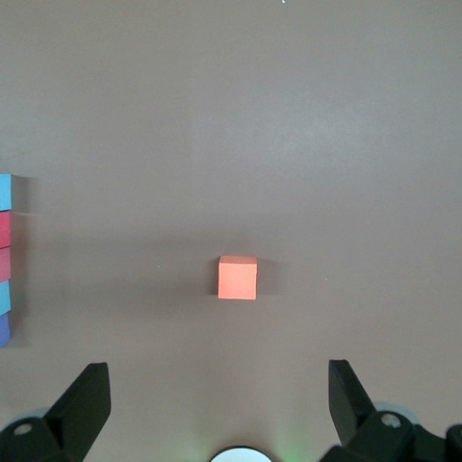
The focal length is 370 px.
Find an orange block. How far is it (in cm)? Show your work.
Location: (236, 269)
Edge pixels: (218, 277), (255, 277)
Span in the image = 255 - 218 = 37 px
Real span ≈ 5.9 cm
Distance = focal length * real span / span in the image = 370 * 5.9 / 37 = 59.0 cm
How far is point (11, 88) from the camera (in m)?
0.616
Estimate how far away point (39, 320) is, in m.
0.678
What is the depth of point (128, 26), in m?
0.602
